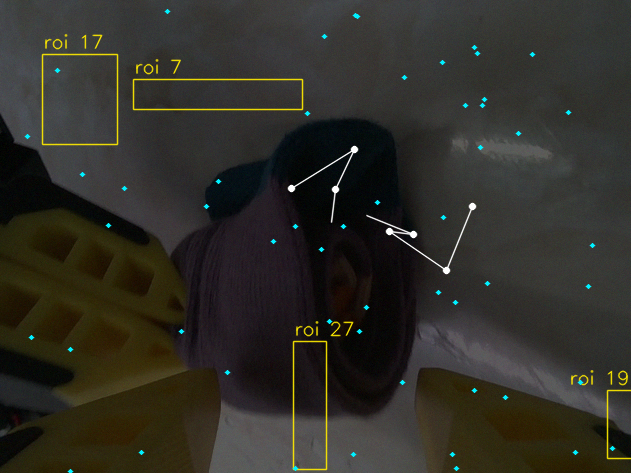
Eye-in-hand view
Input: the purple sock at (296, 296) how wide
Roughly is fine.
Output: 3 inches
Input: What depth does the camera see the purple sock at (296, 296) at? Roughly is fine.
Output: 3 inches
